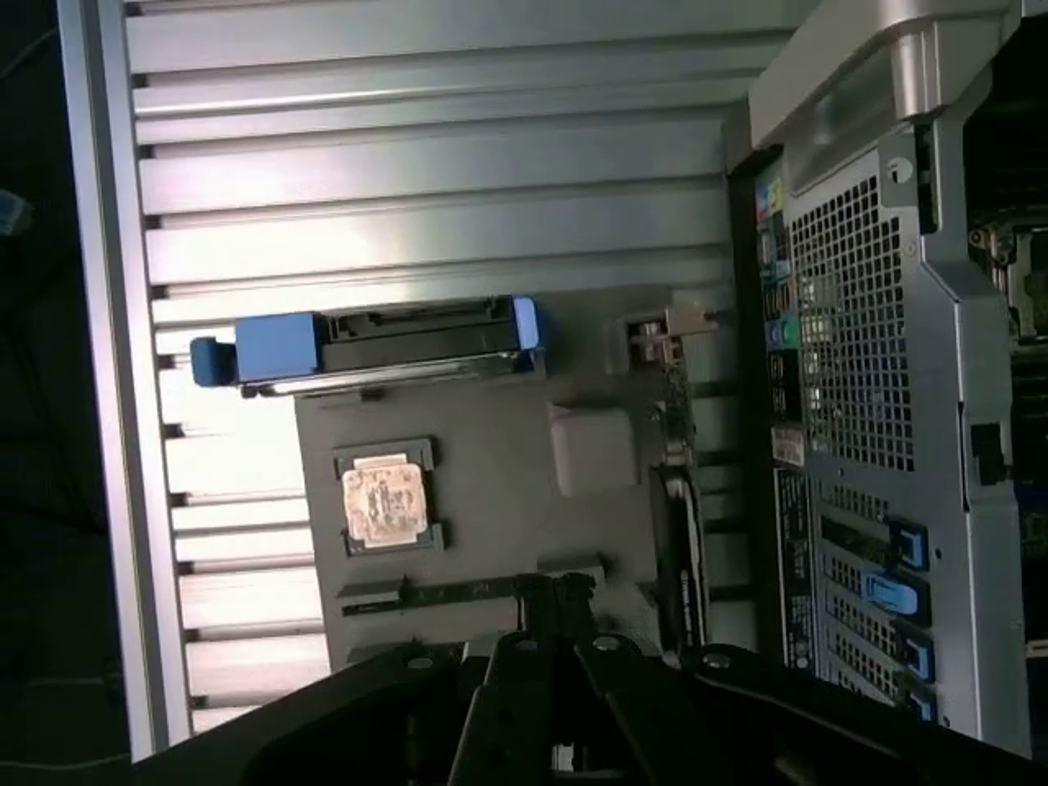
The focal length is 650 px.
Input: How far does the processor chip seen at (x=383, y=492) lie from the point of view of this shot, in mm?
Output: roughly 348 mm
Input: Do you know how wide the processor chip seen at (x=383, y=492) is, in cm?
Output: roughly 4 cm
